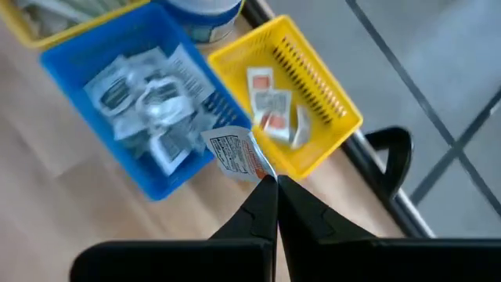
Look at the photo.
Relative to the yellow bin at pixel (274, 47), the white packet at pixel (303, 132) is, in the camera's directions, 3.5 centimeters right, 10.7 centimeters down and 0.8 centimeters back.
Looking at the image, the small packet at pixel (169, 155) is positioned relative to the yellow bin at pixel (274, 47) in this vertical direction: down.
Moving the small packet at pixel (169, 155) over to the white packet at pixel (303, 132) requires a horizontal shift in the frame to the right.
